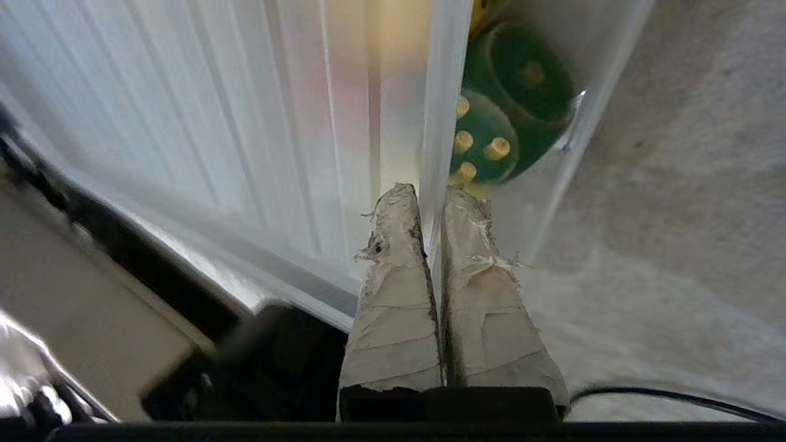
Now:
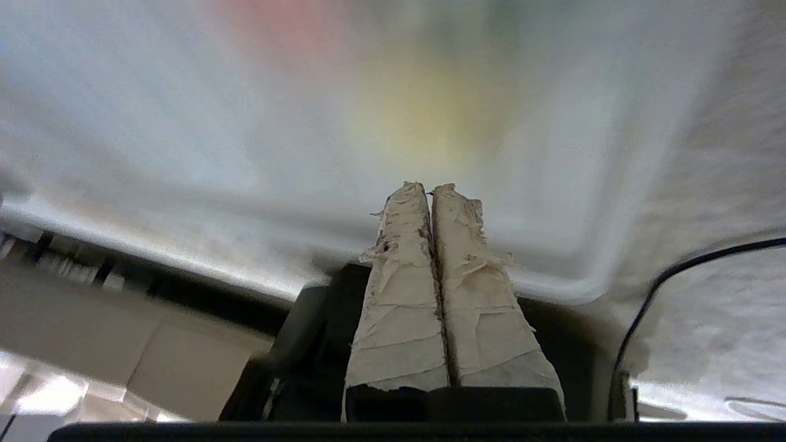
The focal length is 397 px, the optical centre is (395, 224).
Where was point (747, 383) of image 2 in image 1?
out of view
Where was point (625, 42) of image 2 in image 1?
[558, 211]
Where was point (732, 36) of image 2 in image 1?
[623, 232]
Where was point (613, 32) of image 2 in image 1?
[551, 201]
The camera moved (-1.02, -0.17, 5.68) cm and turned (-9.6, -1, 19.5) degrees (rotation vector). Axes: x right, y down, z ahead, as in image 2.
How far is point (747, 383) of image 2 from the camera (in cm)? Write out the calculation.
Same point in image 1: out of view, so can't triangulate
Depth by eye ≈ 46.3 cm
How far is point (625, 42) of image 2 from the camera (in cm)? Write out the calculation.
Same point in image 1: (558, 211)
Lens distortion: small
Without the rotation = (558, 211) rotated by (9.6, 1, -19.5) degrees = (546, 87)
Disparity in x = 546 - 625 = -79 px
Pixels from centre = 546 - 395 = 151 px
Depth = (focal length · move right - pixels from centre · move ahead) / disparity = (397 · (-1.02) - 151 · 5.68) / (-79) = (-404.94 - 857.68) / (-79) = -1262.62 / (-79) = 16.0 cm
